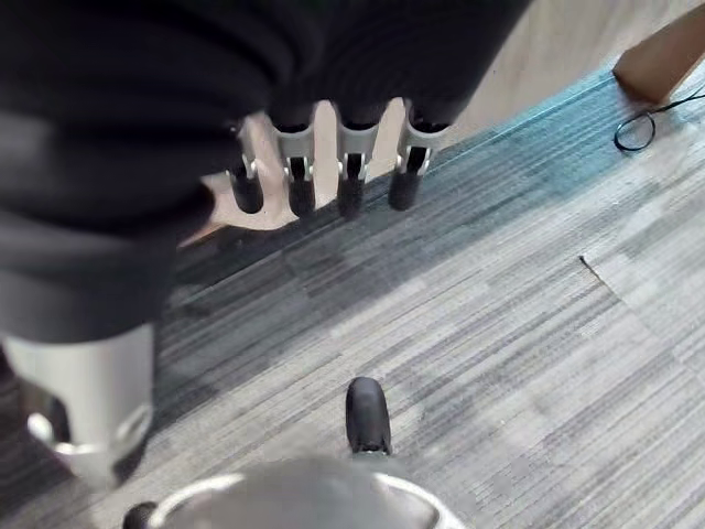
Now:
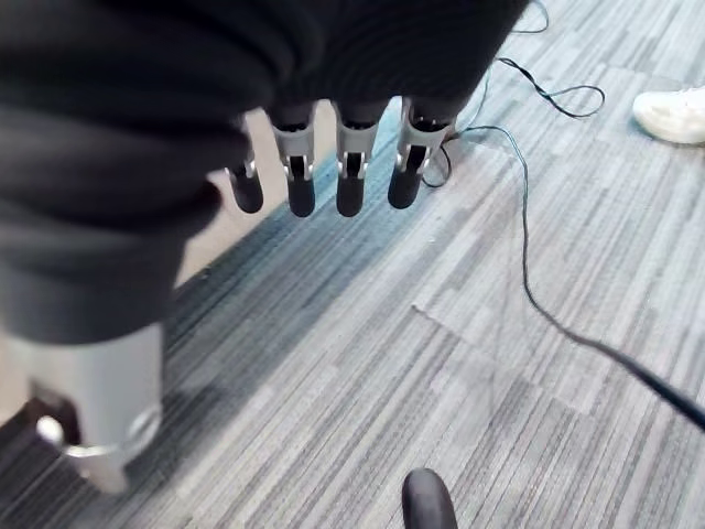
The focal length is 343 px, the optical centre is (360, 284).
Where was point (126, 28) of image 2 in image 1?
out of view
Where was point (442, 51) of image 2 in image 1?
on the gripper
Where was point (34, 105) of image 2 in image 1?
out of view
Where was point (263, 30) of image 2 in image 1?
on the gripper
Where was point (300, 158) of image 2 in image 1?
on the gripper
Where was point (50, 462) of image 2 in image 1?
out of view
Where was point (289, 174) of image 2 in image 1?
on the gripper
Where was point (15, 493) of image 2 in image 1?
out of view
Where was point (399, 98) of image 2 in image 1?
on the gripper
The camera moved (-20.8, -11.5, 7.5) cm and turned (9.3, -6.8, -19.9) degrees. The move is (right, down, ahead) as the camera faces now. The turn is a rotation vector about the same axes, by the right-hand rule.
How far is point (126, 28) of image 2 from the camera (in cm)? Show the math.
Same point in image 1: out of view, so can't triangulate
Estimated depth ≈ 102.6 cm
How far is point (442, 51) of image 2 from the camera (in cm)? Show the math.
Same point in image 1: it moves with the camera, so can't triangulate
Estimated depth ≈ 6.2 cm
